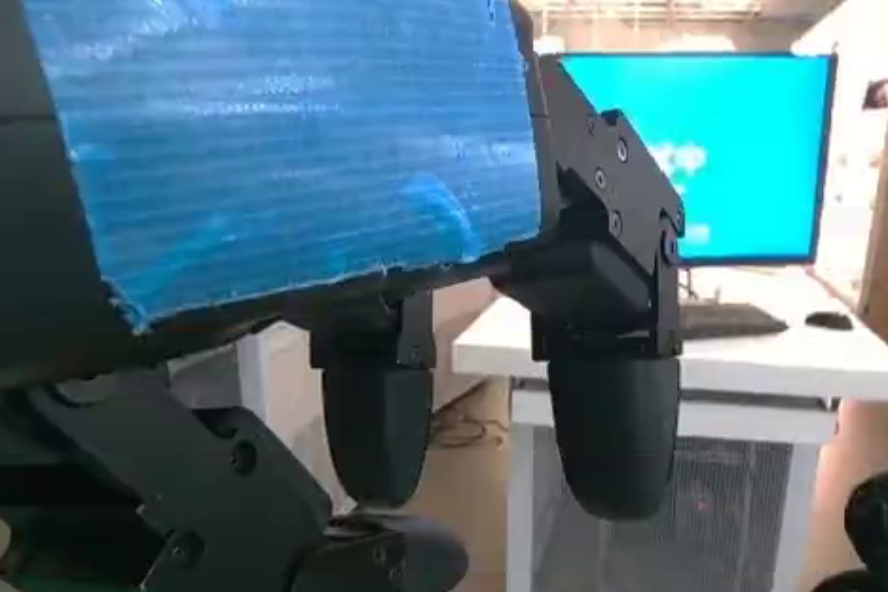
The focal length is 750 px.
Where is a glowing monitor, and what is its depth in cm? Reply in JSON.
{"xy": [733, 158], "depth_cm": 121.7}
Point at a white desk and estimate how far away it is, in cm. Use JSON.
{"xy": [733, 365], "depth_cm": 115.1}
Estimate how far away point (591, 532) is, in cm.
157.1
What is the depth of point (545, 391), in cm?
122.5
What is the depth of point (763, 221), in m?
1.247
